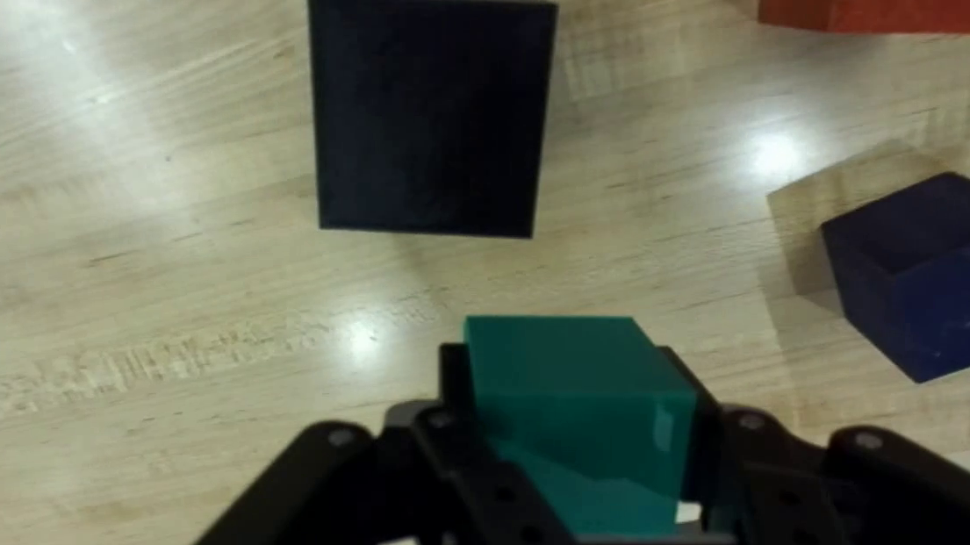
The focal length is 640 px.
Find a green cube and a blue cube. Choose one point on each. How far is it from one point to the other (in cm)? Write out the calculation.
Green cube: at (583, 420), depth ≈ 13.3 cm
Blue cube: at (925, 272), depth ≈ 21.4 cm
Gap across the image ≈ 13.6 cm
Depth gap = 21.4 − 13.3 = 8.1 cm
Total distance = √(gap across the image² + depth gap²) = √(13.6² + 8.1²) = 15.8 cm
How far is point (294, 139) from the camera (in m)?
0.259
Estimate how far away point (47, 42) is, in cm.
24.5
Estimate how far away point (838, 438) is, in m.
0.119
